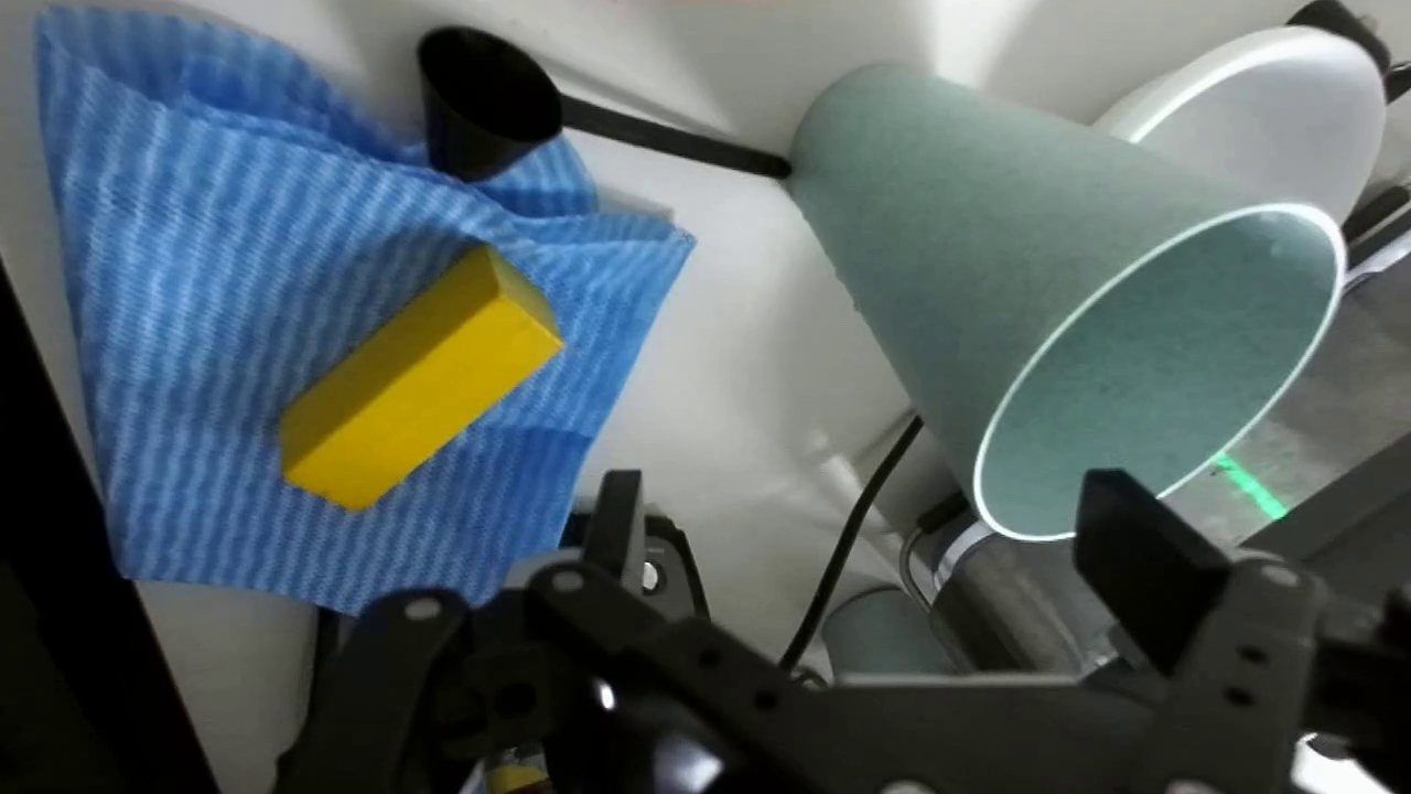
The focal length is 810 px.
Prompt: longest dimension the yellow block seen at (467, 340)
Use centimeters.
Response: 8.6 cm.

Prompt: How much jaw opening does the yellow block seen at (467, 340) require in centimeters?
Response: Close to 3.6 cm.

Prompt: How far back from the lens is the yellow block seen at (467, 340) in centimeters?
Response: It's 21.6 cm away.

